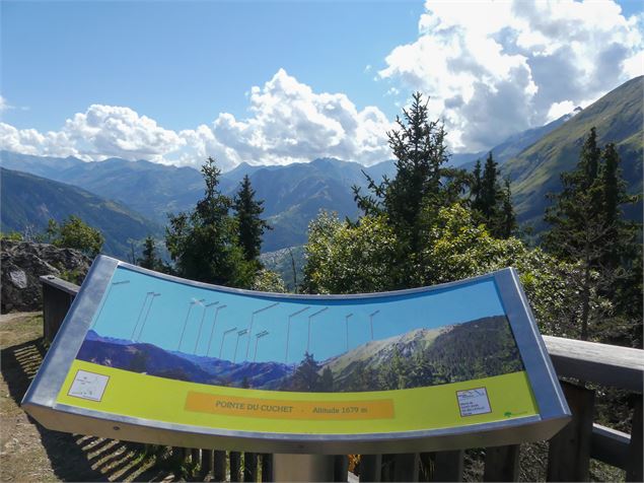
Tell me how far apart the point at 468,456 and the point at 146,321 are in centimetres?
576

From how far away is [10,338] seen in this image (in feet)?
32.7

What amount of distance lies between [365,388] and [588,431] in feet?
3.17

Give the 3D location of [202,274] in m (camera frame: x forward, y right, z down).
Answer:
(25.36, -6.46, 1.78)

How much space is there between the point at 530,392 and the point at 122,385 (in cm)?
165

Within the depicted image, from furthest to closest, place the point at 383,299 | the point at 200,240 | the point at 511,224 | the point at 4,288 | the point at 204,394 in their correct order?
1. the point at 511,224
2. the point at 200,240
3. the point at 4,288
4. the point at 383,299
5. the point at 204,394

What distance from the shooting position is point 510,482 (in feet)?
6.92

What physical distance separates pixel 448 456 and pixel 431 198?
16103 millimetres

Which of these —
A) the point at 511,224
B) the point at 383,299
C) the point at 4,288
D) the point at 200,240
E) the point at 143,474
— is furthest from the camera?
the point at 511,224

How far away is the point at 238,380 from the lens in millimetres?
2096

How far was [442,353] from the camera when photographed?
2.09 metres

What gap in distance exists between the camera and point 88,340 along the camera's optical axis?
82.6 inches

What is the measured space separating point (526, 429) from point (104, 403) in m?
1.63

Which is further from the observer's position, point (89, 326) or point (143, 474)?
point (143, 474)

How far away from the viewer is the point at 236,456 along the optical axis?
3.95 meters

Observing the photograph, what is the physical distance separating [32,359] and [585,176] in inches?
1356

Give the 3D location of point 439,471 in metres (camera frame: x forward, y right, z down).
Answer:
(2.30, 0.58, 1.12)

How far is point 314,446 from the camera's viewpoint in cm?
184

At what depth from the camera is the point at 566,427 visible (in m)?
2.04

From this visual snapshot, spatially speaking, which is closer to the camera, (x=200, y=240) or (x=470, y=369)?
(x=470, y=369)

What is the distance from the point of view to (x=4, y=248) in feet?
54.8

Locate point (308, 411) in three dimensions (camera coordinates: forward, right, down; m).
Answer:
(1.97, -0.06, 0.71)

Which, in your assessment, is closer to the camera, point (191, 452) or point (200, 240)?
point (191, 452)
